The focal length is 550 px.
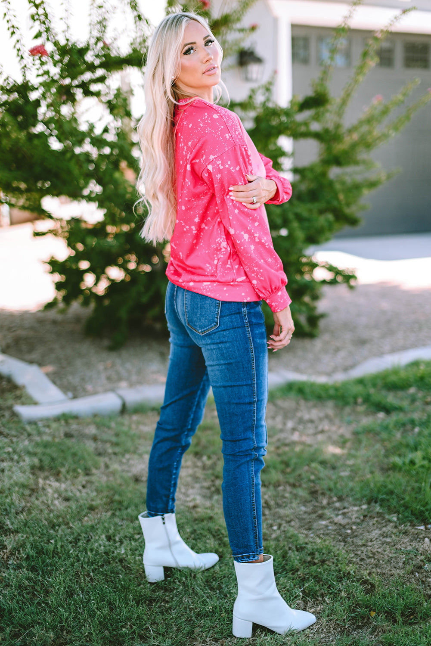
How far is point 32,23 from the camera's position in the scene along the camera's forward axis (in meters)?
2.87

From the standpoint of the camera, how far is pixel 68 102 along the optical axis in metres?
3.37

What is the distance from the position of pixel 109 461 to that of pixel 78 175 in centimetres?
178

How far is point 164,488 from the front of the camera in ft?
6.26

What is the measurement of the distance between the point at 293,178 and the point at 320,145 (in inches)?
16.0

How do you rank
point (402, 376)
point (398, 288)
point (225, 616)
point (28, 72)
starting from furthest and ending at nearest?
point (398, 288), point (402, 376), point (28, 72), point (225, 616)

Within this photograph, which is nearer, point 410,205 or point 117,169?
point 117,169

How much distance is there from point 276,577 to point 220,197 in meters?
1.34

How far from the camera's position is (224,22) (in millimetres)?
3754

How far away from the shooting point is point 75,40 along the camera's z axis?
3160mm

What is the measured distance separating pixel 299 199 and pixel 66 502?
10.1ft

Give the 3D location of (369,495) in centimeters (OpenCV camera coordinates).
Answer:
(68, 76, 240)

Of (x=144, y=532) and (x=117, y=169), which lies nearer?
(x=144, y=532)

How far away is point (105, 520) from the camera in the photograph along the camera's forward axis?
7.40ft

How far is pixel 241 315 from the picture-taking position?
1558mm

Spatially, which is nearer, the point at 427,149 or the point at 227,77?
the point at 227,77

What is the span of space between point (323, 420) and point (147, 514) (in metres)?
1.64

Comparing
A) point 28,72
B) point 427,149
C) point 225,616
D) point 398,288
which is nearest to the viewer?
point 225,616

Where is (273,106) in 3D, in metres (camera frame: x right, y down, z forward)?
(0.43, -1.60, 4.03)

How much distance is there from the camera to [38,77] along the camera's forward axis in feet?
10.00

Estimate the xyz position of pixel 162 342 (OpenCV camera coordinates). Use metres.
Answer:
(-0.45, 0.16, 4.55)

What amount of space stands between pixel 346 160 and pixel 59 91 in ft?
8.08

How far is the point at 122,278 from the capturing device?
4.33m
